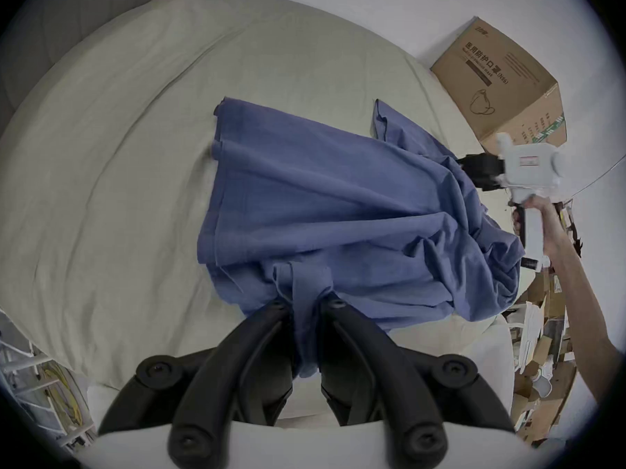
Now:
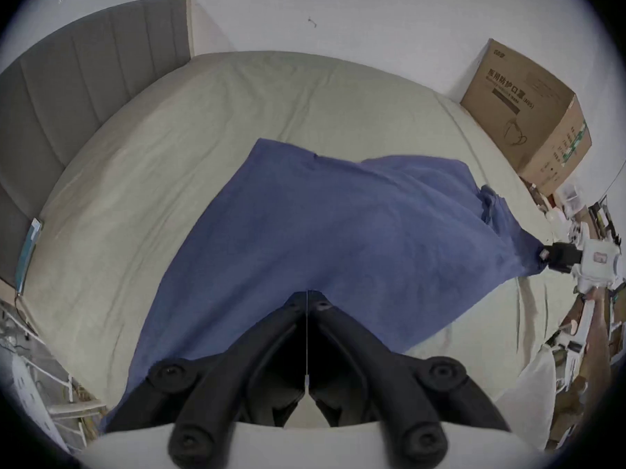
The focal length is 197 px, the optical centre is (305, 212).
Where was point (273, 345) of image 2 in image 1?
on the gripper
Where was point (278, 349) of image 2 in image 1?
on the gripper
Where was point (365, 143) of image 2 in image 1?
[294, 60]
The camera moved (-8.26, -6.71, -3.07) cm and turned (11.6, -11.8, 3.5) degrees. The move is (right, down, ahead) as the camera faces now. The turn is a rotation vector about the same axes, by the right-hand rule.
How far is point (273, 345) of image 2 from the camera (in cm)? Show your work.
In image 1: it moves with the camera, so can't triangulate
Depth by eye: about 6.5 cm
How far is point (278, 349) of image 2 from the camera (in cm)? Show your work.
In image 1: it moves with the camera, so can't triangulate
Depth by eye: about 6.5 cm
